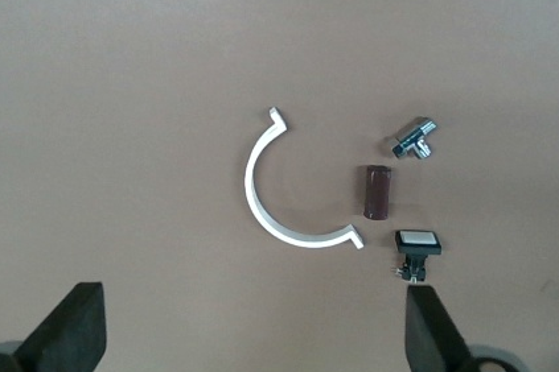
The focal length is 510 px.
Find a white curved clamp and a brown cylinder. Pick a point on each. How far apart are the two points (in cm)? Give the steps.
White curved clamp: at (280, 232), depth ≈ 62.2 cm
Brown cylinder: at (378, 174), depth ≈ 60.2 cm
Offset in the image plane ≈ 13.6 cm
Depth offset = 62.2 - 60.2 = 2.0 cm
Distance = sqrt(offset in the image plane^2 + depth offset^2) = sqrt(13.6^2 + 2.0^2) = 13.7 cm
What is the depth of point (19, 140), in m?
0.63
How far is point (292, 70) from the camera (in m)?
0.61
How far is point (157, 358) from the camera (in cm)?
68.0
